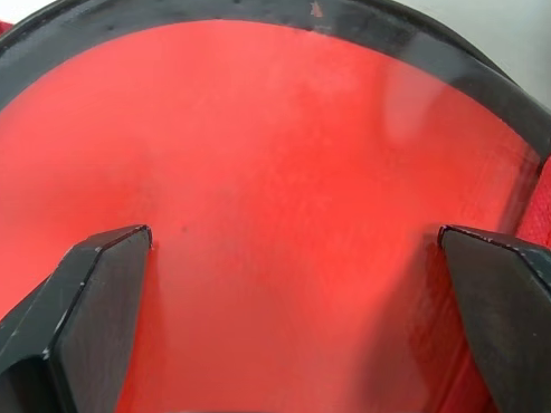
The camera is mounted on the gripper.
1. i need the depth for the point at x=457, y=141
122 millimeters.
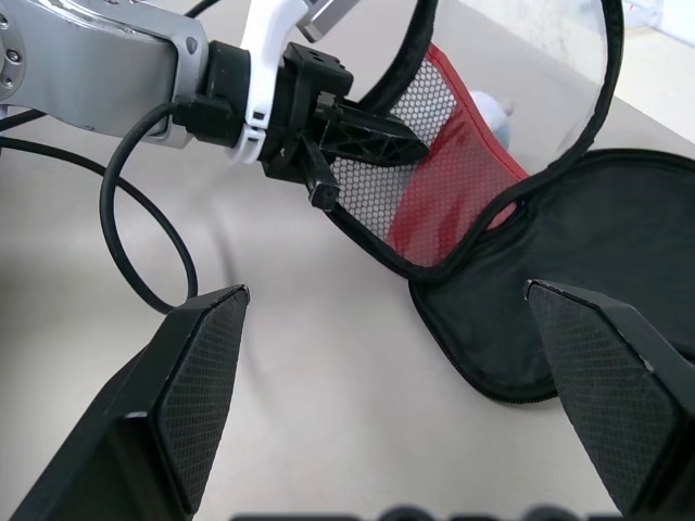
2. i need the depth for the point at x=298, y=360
240 millimeters.
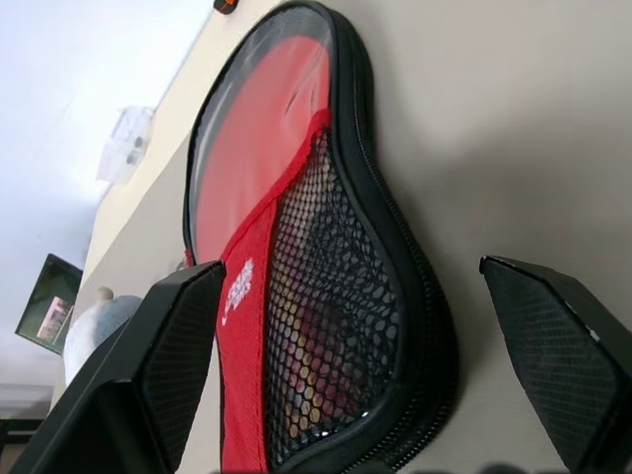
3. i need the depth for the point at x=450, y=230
124 millimeters.
